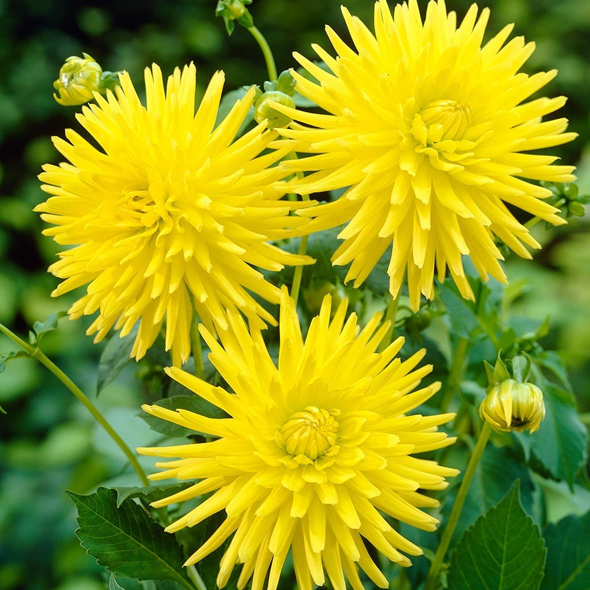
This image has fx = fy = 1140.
What's the actual width across the yellow flower bud @ (513, 406)?
roughly 2.8 cm
Find the distance between the yellow flower bud @ (513, 406) and the camera.
roughly 49.0 cm
